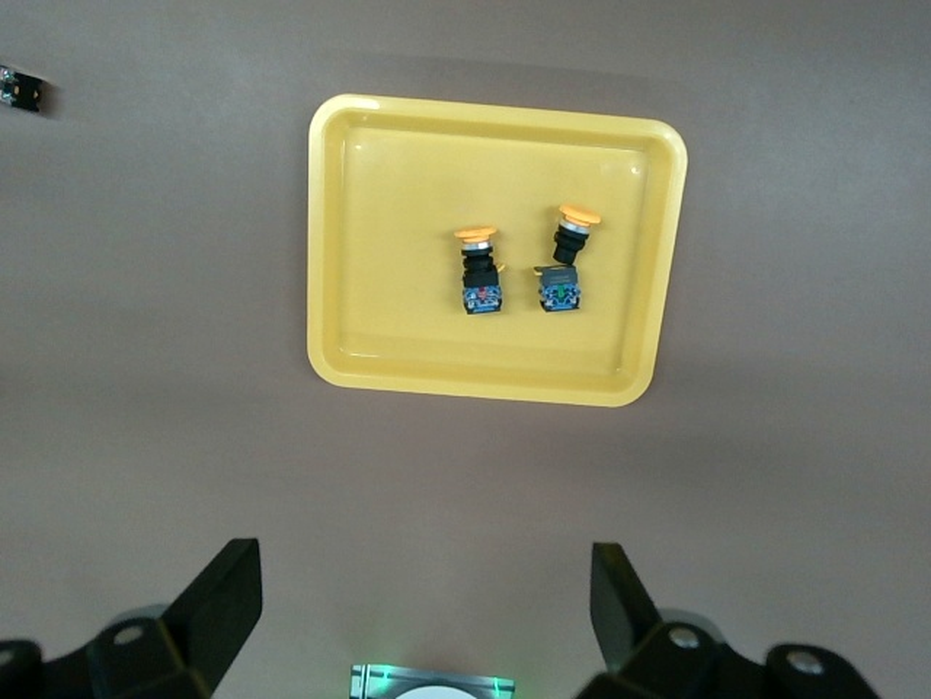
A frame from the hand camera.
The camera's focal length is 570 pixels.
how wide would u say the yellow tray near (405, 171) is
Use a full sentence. The physical width of the yellow tray near (405, 171) comes out to 13.0 inches.
